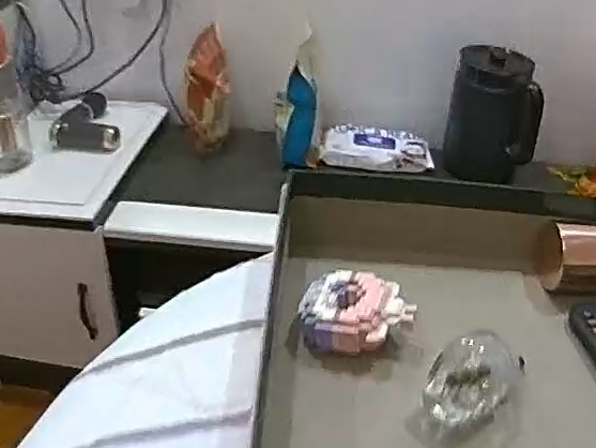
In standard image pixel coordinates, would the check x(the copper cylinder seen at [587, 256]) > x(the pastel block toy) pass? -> yes
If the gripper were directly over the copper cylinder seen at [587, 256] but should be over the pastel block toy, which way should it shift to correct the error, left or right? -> left
